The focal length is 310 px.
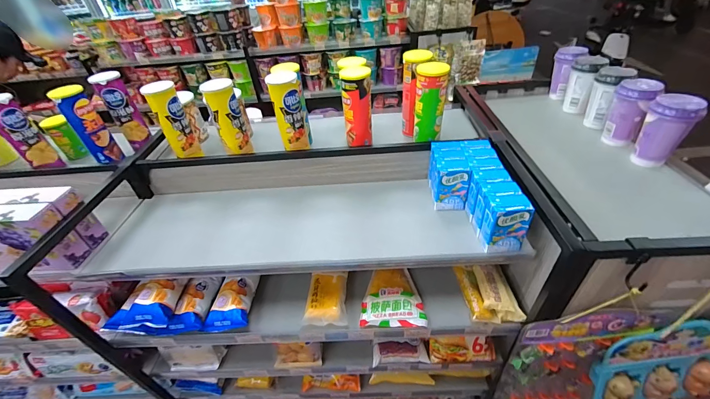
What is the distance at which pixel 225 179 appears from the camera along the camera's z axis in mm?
816

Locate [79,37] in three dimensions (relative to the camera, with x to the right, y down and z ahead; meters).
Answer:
(-1.672, -0.984, 1.882)

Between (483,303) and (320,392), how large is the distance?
0.56 metres

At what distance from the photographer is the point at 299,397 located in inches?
35.51

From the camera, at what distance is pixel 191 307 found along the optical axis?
2.206 feet

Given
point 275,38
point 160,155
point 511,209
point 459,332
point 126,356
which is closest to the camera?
point 511,209

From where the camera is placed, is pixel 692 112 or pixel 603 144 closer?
pixel 692 112

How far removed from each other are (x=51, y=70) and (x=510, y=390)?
2.59m

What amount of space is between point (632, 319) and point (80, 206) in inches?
41.78

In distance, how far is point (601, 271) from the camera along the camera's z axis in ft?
1.60

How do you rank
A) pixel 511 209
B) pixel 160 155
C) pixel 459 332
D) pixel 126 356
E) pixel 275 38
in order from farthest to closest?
pixel 275 38
pixel 160 155
pixel 126 356
pixel 459 332
pixel 511 209

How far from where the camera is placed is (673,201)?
0.65 meters

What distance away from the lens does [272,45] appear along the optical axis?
175.5 centimetres

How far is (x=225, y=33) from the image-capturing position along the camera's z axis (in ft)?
5.54

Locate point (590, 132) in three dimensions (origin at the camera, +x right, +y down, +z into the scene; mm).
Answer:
(616, -175, 809)

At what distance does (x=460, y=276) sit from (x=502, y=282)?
0.09m

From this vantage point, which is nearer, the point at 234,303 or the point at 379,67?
the point at 234,303

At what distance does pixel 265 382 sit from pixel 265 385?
1.4cm

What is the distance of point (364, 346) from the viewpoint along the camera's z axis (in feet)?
2.63

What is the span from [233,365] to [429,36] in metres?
1.68

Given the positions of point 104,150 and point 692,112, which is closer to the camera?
point 692,112

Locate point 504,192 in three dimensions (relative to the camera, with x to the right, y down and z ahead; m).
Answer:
(0.272, -0.013, 0.565)

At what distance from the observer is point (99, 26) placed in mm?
1655
